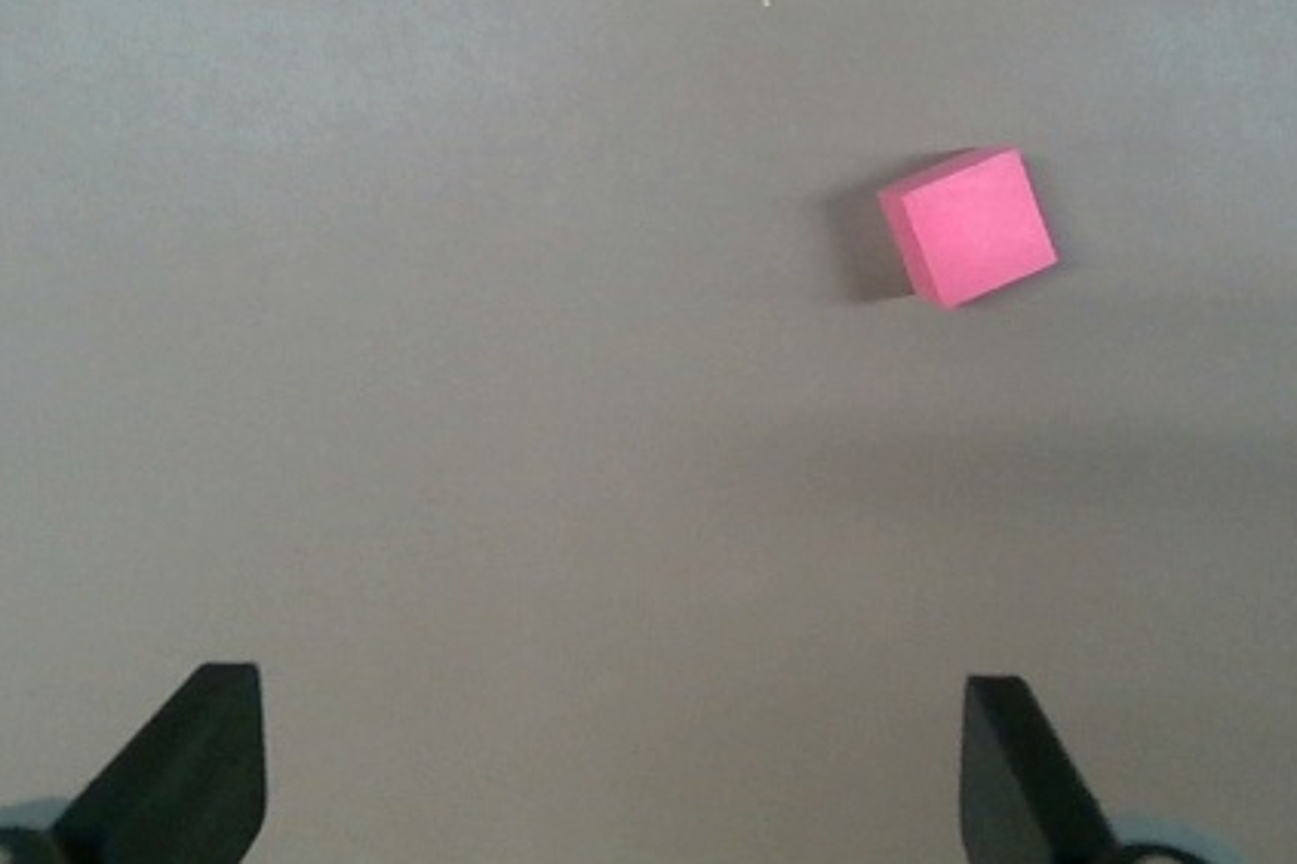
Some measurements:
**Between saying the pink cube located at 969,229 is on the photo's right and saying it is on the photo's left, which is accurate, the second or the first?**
the first

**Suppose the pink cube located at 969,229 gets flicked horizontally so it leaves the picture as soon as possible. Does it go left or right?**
right

